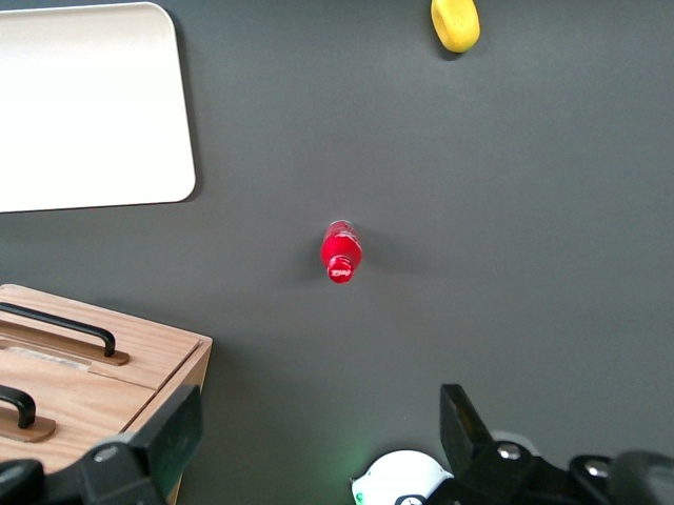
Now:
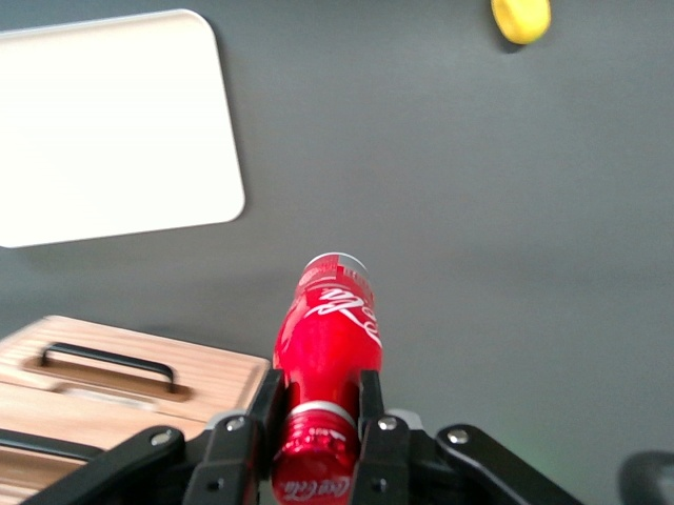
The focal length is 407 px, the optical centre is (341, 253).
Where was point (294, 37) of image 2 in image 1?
[248, 33]
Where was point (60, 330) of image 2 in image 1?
[11, 296]
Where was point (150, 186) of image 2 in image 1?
[107, 164]
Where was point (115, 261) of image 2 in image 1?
[70, 234]
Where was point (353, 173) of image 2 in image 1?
[299, 162]
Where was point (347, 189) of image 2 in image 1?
[293, 178]
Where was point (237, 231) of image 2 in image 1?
[189, 213]
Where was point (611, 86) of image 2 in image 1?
[540, 96]
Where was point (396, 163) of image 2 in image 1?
[340, 156]
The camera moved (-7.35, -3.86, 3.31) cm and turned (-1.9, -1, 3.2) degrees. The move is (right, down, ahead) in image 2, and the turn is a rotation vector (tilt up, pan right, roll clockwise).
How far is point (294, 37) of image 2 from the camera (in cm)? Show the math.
Same point in image 1: (248, 33)
Lens distortion: small
Corrected for the turn = (248, 33) rotated by (1.9, 1, -3.2) degrees = (241, 22)
Disparity in x = 241 - 294 = -53 px
Pixels from centre = 241 - 341 = -100 px
Depth = (focal length × move right - pixels from centre × move ahead) / disparity = (407 × (-7.35) - (-100) × 3.31) / (-53) = (-2991.45 - (-331)) / (-53) = -2660.45 / (-53) = 50.2 cm
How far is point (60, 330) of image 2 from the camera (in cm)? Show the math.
Same point in image 1: (11, 296)
Lens distortion: small
Corrected for the turn = (11, 296) rotated by (1.9, 1, -3.2) degrees = (26, 300)
Disparity in x = 26 - 60 = -34 px
Pixels from centre = 26 - 341 = -315 px
Depth = (focal length × move right - pixels from centre × move ahead) / disparity = (407 × (-7.35) - (-315) × 3.31) / (-34) = (-2991.45 - (-1042.65)) / (-34) = -1948.8 / (-34) = 57.3 cm
